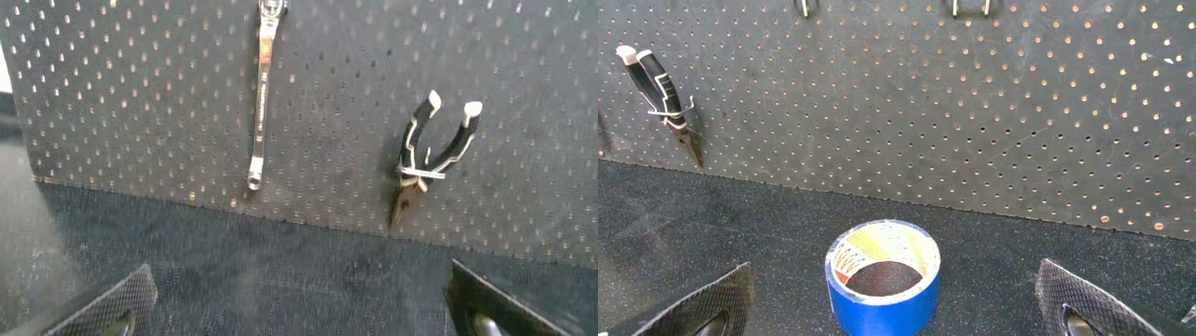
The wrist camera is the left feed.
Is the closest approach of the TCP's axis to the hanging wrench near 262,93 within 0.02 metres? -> No
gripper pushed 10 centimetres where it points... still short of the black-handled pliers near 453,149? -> Yes
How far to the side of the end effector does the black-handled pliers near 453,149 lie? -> About 13.8 centimetres to the right, I think.
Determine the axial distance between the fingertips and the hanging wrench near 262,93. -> 23.2 centimetres from the fingertips.
